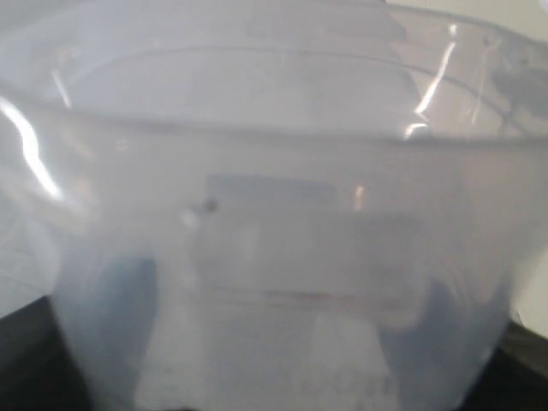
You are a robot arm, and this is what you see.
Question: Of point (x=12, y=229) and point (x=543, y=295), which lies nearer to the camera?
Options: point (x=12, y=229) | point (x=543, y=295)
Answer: point (x=543, y=295)

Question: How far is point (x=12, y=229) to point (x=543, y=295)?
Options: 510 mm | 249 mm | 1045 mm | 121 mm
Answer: 510 mm

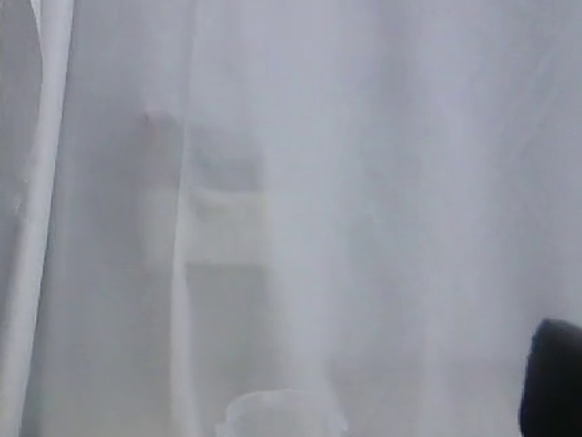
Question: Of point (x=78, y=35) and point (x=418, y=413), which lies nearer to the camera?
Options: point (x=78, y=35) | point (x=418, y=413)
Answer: point (x=78, y=35)

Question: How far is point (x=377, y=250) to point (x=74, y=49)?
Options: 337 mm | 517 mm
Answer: 337 mm

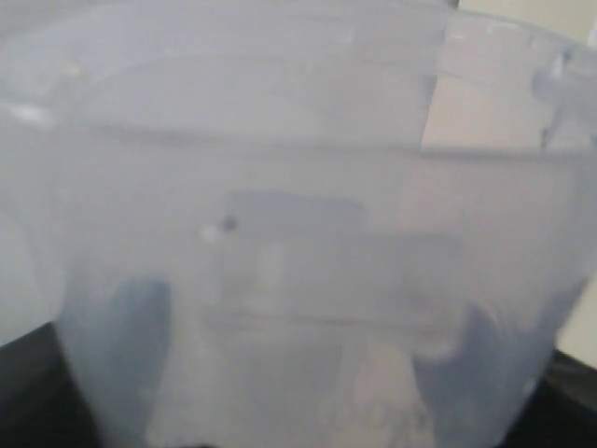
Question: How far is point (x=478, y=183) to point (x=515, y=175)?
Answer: 23 mm

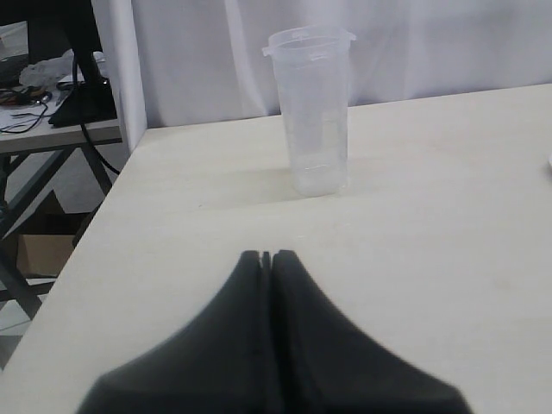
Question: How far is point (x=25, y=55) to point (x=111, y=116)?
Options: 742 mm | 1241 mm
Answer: 742 mm

